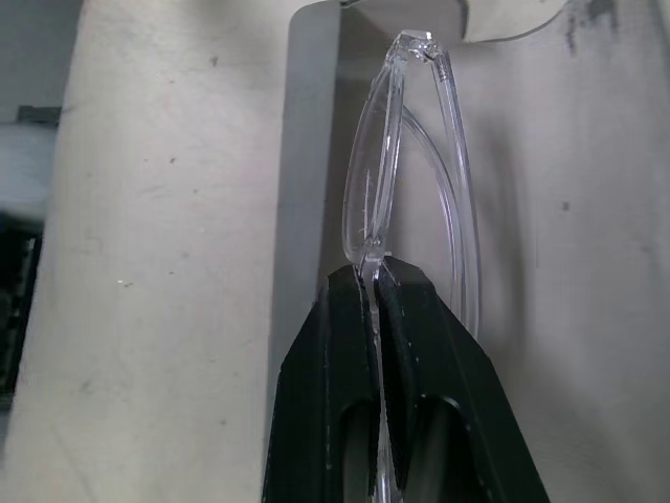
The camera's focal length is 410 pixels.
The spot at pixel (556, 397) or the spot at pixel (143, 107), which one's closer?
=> spot at pixel (556, 397)
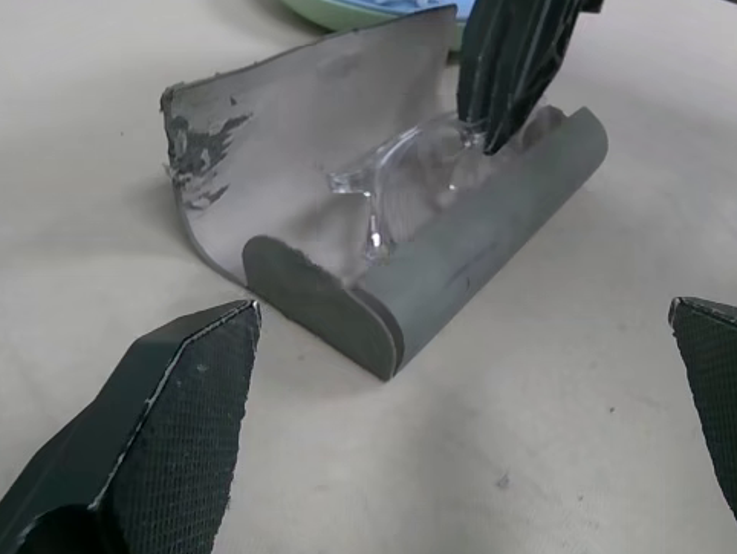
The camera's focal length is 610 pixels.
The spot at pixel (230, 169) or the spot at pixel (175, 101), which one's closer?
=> spot at pixel (175, 101)
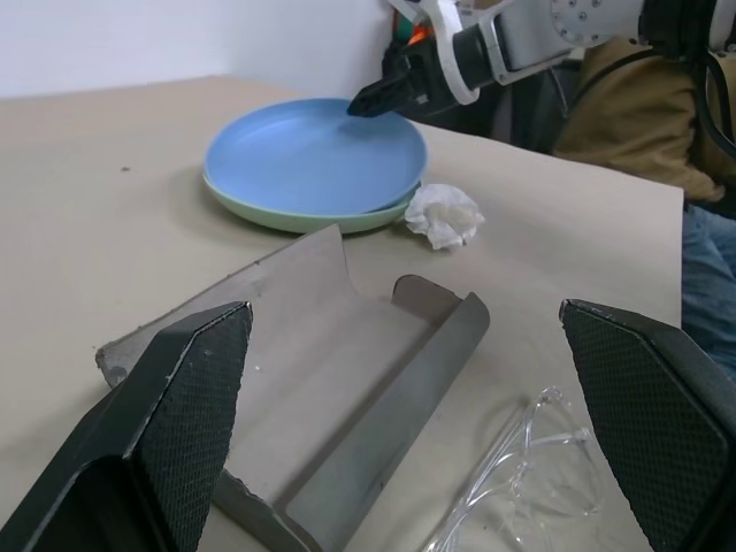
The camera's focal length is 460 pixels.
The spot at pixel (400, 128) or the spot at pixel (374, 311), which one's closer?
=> spot at pixel (374, 311)
